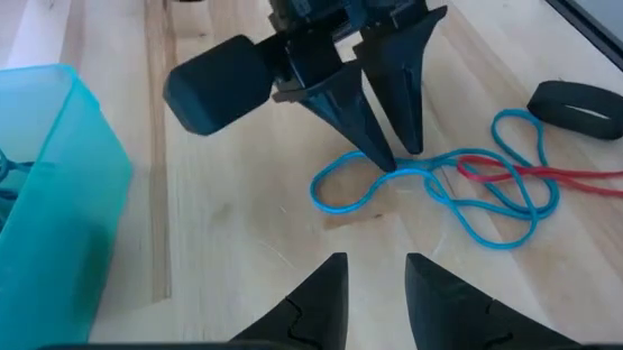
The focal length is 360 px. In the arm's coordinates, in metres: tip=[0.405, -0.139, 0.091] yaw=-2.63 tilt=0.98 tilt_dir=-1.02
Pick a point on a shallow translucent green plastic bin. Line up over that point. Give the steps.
Shallow translucent green plastic bin: at (28, 113)
Where the gripper would land: (375, 342)
Error right in the image ≈ -0.197 m
Error up in the image ≈ 0.119 m
Image right, in the arm's axes = (cos(yaw), sin(yaw)) = (cos(-2.63), sin(-2.63)) = (-0.872, -0.490)
Image up, in the arm's axes = (-sin(yaw), cos(yaw)) = (0.490, -0.872)
Move = error right * image right + error up * image up = -0.197 * (-0.872, -0.490) + 0.119 * (0.490, -0.872) = (0.230, -0.007) m
New position = tip + move = (0.405, -0.139) + (0.230, -0.007) = (0.635, -0.146) m
Length of the move = sqrt(0.230^2 + (-0.007)^2) = 0.230 m
Lined up before moving (within 0.02 m)? 0.230 >= 0.02, so no
